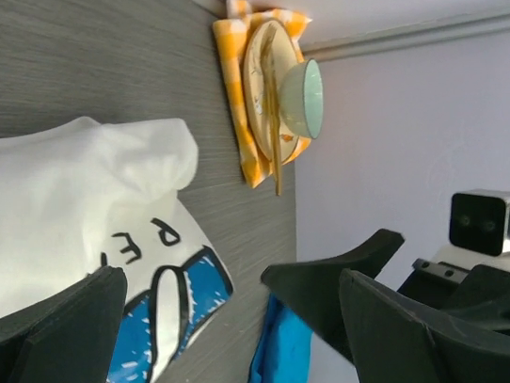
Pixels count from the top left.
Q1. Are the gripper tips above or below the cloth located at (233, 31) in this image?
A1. below

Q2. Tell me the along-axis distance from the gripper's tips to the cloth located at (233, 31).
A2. 35.9 centimeters

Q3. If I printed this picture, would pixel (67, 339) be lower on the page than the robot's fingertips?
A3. yes

